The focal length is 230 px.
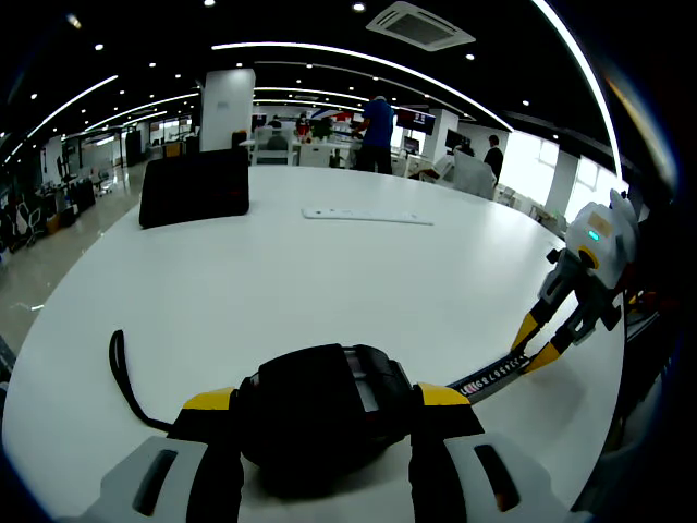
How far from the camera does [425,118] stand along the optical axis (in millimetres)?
3027

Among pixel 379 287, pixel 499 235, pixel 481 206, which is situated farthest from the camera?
pixel 481 206

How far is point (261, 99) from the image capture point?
4.832 m

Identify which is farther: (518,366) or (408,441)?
(518,366)

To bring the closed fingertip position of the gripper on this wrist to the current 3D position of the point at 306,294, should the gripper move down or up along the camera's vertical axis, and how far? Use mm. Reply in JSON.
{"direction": "up", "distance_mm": 41}

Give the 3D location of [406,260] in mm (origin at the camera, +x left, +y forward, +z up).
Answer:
(-101, 328, 24)

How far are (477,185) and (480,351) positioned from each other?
1.632 metres

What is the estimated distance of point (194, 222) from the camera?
35.6cm

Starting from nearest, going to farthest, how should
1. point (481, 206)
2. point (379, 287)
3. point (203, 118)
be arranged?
point (379, 287) → point (481, 206) → point (203, 118)

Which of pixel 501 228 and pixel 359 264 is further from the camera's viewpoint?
pixel 501 228

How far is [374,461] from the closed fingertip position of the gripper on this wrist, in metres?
0.063

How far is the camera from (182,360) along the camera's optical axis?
0.152 metres

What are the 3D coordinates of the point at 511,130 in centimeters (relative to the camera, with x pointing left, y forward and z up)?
(-452.6, 383.2, 383.8)

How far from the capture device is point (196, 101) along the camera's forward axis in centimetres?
354.2

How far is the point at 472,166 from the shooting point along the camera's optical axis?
1.309 meters

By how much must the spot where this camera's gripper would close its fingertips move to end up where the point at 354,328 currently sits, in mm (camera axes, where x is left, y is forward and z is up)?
(-12, 95, 12)

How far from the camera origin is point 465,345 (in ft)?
0.666

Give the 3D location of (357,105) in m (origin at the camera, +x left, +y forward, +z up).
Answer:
(-0.582, 5.326, 4.954)

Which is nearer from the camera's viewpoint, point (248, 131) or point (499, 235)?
point (499, 235)

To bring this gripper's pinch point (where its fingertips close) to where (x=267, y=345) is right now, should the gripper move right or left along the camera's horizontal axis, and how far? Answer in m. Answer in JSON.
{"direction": "left", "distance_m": 0.062}

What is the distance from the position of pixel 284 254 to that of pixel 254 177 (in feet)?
1.695

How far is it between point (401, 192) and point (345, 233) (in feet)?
1.442

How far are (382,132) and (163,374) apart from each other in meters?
3.017

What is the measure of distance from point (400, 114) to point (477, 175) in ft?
9.010

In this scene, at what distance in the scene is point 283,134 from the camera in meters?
2.430

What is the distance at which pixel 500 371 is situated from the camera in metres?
0.169

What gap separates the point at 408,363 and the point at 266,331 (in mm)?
127
